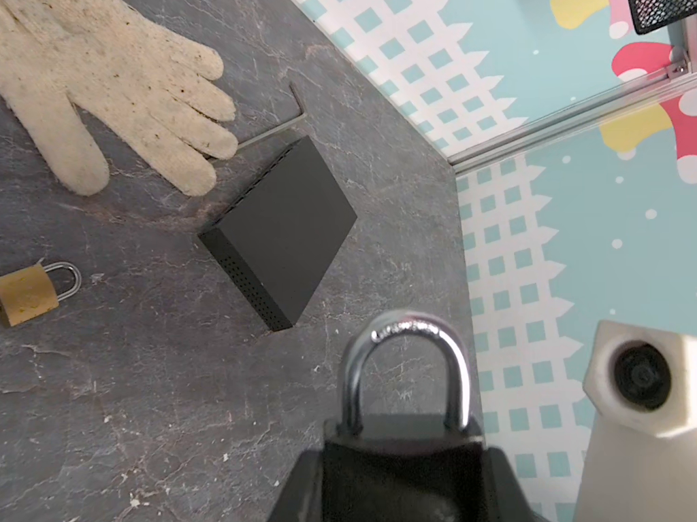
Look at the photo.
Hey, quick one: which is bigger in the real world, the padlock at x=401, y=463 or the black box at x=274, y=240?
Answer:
The black box
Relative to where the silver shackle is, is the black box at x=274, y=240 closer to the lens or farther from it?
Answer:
Farther
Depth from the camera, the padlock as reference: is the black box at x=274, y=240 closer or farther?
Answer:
Farther
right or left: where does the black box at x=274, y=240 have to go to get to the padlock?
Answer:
Right
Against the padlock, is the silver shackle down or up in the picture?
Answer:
Up
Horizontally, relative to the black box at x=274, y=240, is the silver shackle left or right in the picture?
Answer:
Right
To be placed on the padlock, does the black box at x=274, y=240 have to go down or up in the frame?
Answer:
Down
